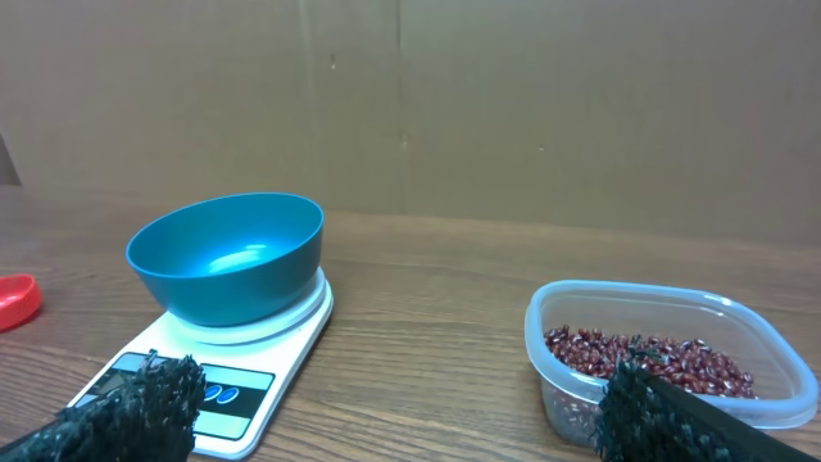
remaining end effector advance to the blue bowl at (223, 257) in inches? A rough figure will do. Leave out the unit.
12
I need to line up with the blue bowl at (223, 257). How far sideways in inches? A rough figure will do.
8 to the left
Is the white scale at (249, 354) located at the right of the gripper, in this picture? Answer yes or no.
No
4 inches forward along the gripper axis — would that still leave it short of the white scale at (249, 354)? Answer yes or no.
Yes
